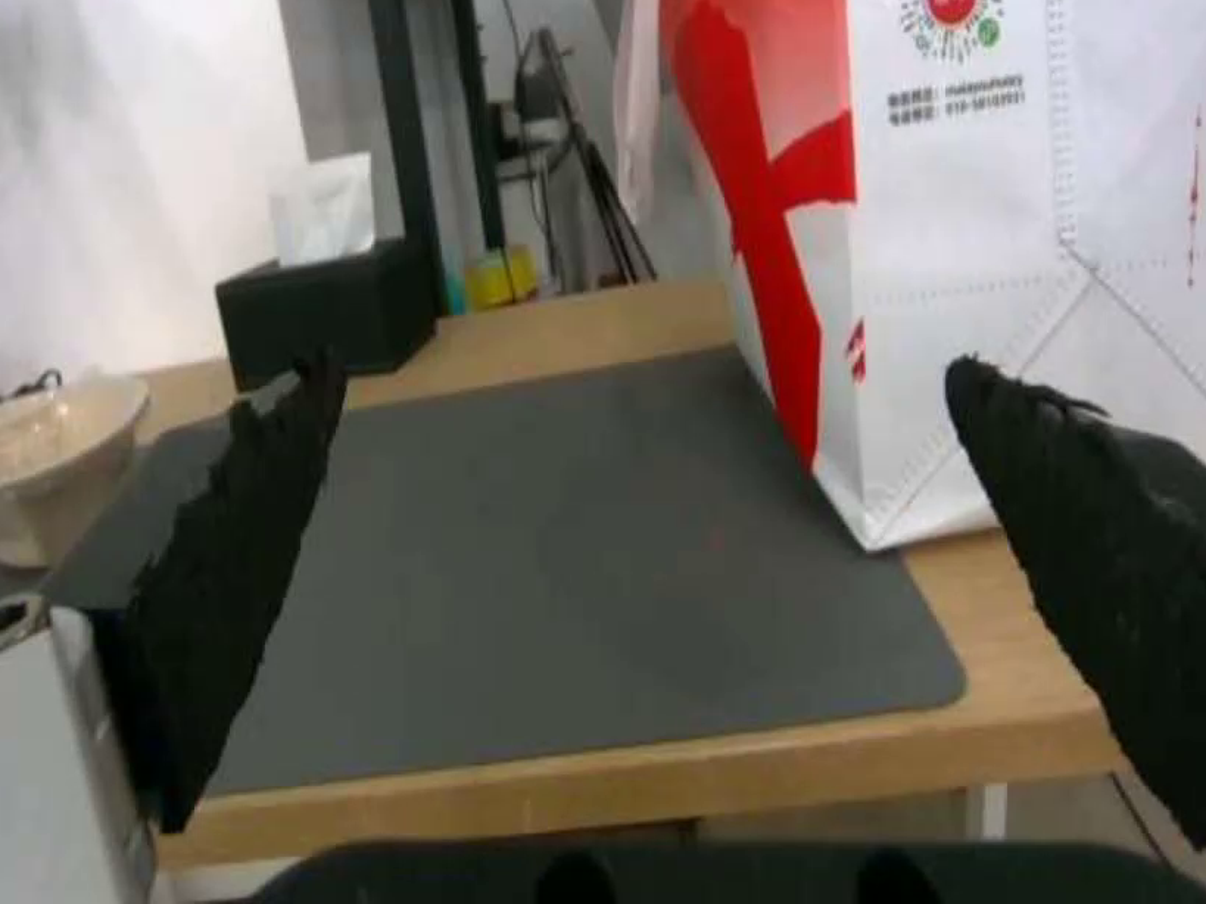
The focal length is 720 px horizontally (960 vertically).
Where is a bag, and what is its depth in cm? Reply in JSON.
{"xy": [982, 74], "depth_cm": 31.4}
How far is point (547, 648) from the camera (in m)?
0.35
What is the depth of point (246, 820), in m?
0.31
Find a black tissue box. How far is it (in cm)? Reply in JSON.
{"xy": [364, 305], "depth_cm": 75.4}
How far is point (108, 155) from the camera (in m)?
0.93
